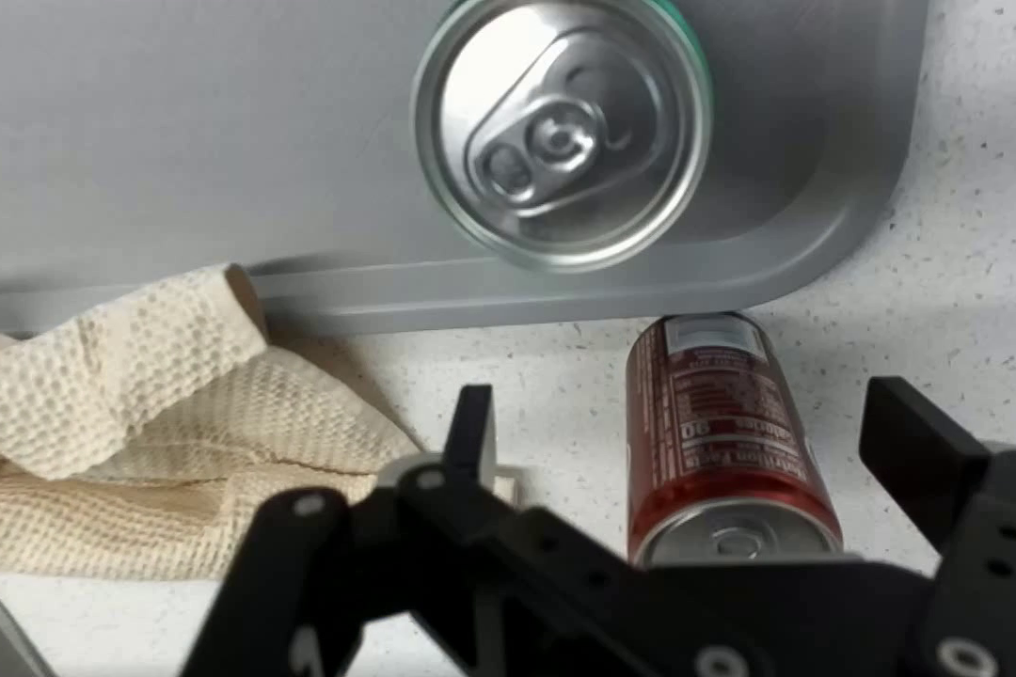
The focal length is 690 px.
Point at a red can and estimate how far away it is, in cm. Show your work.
Position in the image: (717, 433)
Endpoints: (627, 441), (803, 434)
Span in the image = √((803 − 627)² + (441 − 434)²) = 176 px
Actual span ≈ 5.2 cm
Depth = focal length × actual span ÷ span in the image = 690 × 5.2 ÷ 176 = 20.4 cm
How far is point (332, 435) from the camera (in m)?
0.28
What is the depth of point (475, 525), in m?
0.10
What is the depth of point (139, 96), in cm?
23.3
